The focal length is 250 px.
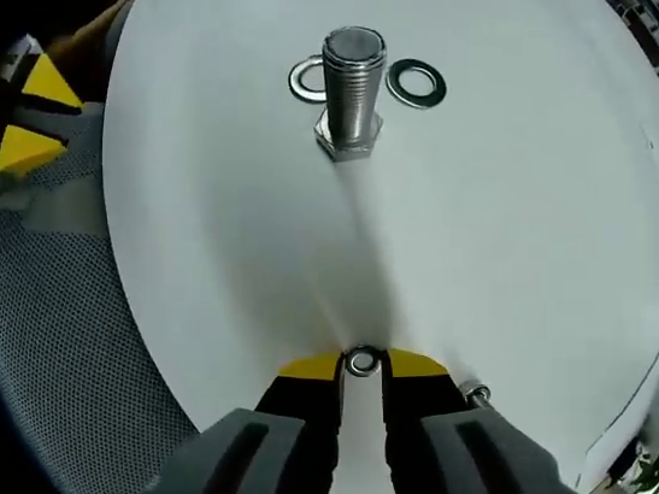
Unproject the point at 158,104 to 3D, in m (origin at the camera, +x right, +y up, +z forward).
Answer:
(-0.128, 0.101, 0.132)

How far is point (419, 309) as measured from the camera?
0.123 meters

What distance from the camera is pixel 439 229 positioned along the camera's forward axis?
12.2 centimetres

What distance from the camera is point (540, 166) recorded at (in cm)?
11.8

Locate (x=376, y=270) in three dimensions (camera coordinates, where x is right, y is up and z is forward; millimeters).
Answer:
(23, -12, 124)

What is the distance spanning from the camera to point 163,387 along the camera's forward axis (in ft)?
0.448

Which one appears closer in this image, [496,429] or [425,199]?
[496,429]

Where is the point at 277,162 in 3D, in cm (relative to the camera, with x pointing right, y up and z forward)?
(-2.8, 4.4, 12.7)

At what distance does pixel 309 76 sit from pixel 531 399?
0.270 m

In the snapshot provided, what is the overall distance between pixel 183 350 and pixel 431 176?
0.584 ft

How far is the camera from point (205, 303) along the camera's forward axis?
130 mm

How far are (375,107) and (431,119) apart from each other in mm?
33

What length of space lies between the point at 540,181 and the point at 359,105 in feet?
0.423

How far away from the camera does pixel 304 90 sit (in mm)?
124

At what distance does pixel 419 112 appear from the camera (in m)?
0.122

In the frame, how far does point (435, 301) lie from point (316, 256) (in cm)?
6.6

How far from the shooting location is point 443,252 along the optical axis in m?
0.122

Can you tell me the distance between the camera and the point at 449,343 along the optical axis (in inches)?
4.81

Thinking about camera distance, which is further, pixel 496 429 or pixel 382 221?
pixel 382 221

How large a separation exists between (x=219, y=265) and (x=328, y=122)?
3.62 inches
